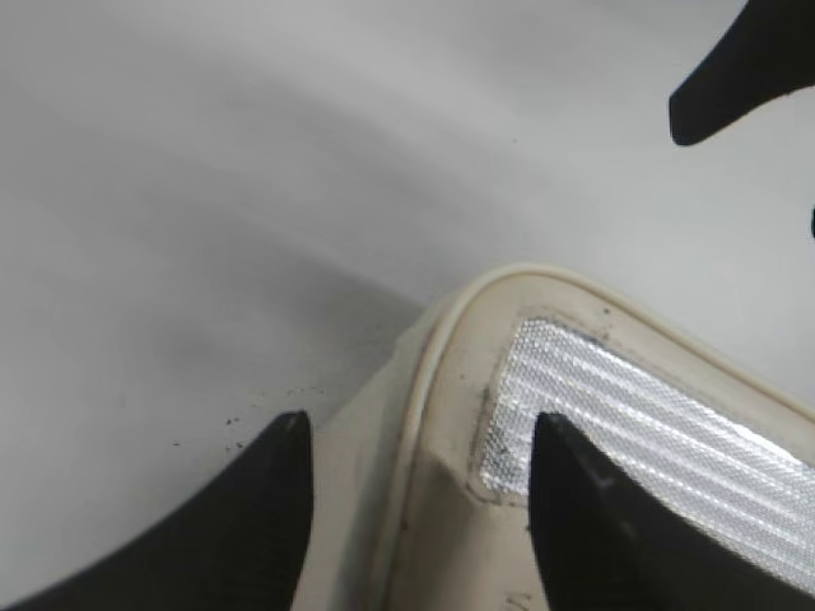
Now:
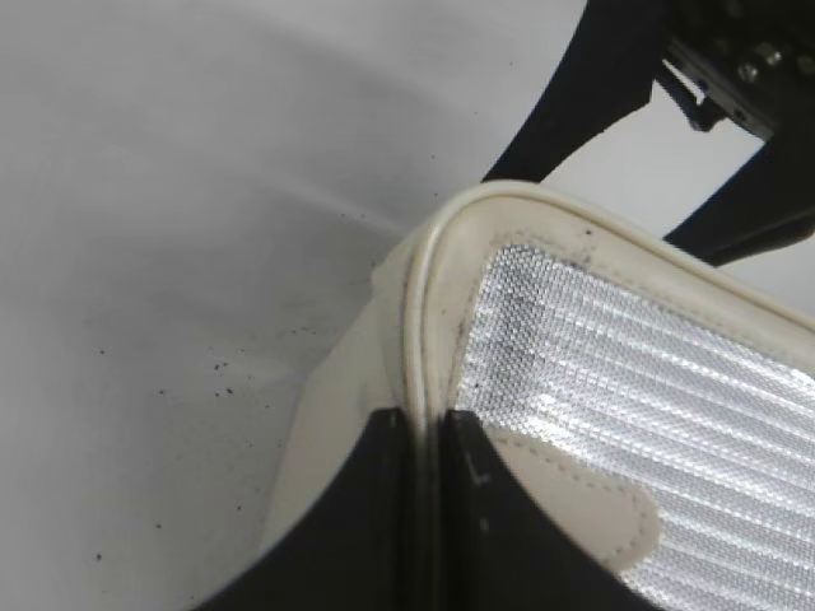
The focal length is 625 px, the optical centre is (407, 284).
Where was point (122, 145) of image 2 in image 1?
[145, 204]
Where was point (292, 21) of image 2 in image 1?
[307, 94]
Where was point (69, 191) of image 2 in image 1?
[93, 245]
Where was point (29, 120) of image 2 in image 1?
[61, 179]
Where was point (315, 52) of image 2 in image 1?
[327, 123]
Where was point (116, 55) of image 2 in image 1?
[144, 122]
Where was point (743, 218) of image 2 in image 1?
moved
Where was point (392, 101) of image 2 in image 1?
[397, 168]
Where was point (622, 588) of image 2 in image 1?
on the gripper
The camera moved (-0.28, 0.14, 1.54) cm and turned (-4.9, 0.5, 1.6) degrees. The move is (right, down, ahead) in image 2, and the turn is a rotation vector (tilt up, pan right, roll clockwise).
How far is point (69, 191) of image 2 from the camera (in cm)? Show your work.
Same point in image 1: (93, 245)
Lens distortion: small
With the camera's turn undone = (93, 245) rotated by (4.9, -0.5, -1.6) degrees = (82, 200)
Disparity in x = 82 − 69 = 13 px
Pixels from centre = 82 − 407 = -325 px
Depth = (focal length × move right − pixels from centre × move ahead) / disparity = (625 × (-0.28) − (-325) × 1.54) / 13 = (-175 − (-500.5)) / 13 = 325.5 / 13 = 25.0 cm
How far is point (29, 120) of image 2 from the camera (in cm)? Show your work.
Same point in image 1: (61, 179)
Lens distortion: small
With the camera's turn undone = (61, 179) rotated by (4.9, -0.5, -1.6) degrees = (44, 133)
Disparity in x = 44 − 29 = 15 px
Pixels from centre = 44 − 407 = -363 px
Depth = (focal length × move right − pixels from centre × move ahead) / disparity = (625 × (-0.28) − (-363) × 1.54) / 15 = (-175 − (-559.02)) / 15 = 384.02 / 15 = 25.6 cm
